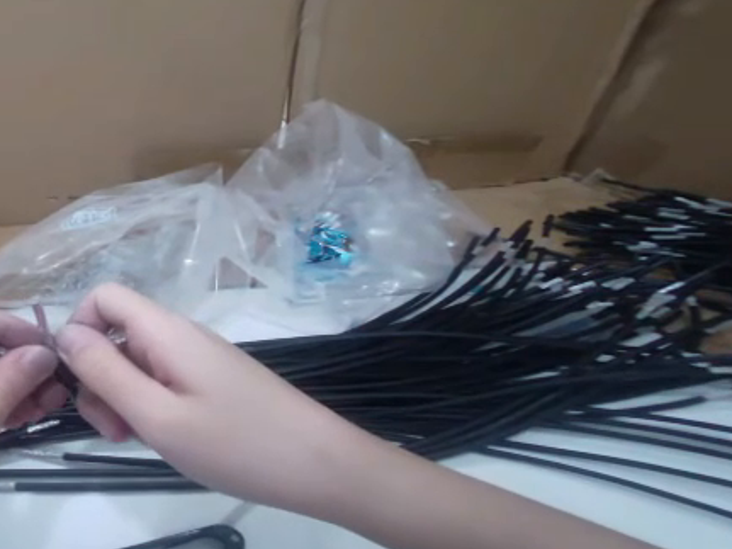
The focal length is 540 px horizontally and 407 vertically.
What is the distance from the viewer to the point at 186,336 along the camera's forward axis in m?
0.176

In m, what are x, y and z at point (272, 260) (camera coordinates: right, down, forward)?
(-0.071, -0.012, 0.486)

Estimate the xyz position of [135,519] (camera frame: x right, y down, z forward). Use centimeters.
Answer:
(-11.4, 17.5, 29.3)

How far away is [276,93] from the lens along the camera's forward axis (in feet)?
1.822

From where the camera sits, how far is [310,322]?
47.6 cm

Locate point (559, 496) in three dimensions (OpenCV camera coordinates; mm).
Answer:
(83, 149, 389)

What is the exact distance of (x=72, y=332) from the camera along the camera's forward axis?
17.4cm

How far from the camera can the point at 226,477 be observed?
0.545 feet

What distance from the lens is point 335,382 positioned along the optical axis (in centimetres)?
40.5

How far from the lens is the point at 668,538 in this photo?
15.19 inches

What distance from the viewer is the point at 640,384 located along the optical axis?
487 millimetres

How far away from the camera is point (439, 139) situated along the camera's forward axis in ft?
2.288
